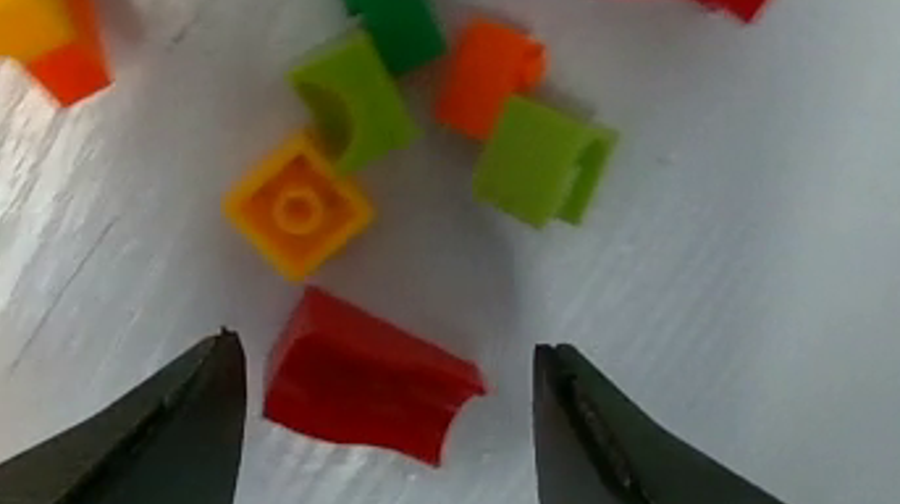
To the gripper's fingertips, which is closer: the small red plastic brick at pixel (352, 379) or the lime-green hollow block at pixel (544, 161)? the small red plastic brick
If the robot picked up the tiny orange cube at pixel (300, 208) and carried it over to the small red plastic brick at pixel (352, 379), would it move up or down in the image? down
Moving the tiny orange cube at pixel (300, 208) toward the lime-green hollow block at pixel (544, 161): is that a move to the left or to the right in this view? right
